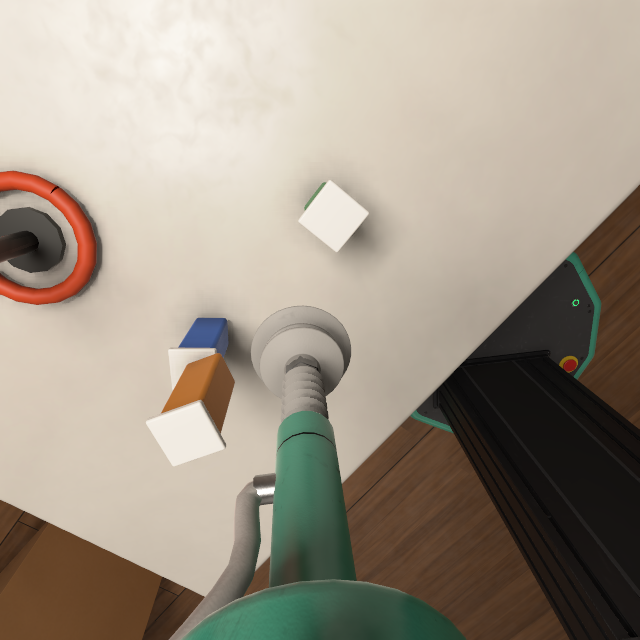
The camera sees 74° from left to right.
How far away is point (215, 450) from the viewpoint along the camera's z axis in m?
0.315

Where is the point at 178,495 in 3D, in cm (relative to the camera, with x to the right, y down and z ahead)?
(-19.2, 23.8, 57.3)

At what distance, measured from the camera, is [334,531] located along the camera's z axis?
89mm

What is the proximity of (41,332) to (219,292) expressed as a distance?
0.209m

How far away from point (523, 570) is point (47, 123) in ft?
6.725

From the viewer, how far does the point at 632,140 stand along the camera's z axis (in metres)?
0.439

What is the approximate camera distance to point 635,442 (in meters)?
0.732

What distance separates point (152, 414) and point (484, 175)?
47.4 cm

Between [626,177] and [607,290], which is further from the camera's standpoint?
[607,290]

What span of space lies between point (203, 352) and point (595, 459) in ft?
2.224

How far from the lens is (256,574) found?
1.623 metres

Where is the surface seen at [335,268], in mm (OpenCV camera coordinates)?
(17, -57, 472)

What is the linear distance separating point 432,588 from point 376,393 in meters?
1.574

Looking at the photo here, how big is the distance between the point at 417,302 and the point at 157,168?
31.3cm

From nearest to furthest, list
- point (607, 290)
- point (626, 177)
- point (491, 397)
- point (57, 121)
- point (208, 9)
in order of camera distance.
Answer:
point (208, 9) → point (57, 121) → point (626, 177) → point (491, 397) → point (607, 290)

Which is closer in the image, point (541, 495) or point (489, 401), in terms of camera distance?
point (541, 495)

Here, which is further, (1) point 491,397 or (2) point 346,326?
(1) point 491,397

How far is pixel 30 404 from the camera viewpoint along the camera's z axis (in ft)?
1.684

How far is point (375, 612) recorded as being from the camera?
0.056 m

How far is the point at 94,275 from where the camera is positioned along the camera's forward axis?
18.15 inches

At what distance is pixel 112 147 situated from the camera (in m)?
0.417

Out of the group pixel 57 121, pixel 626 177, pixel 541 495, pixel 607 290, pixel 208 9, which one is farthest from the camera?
pixel 607 290

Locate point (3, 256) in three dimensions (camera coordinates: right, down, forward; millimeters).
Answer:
(-289, -58, 386)
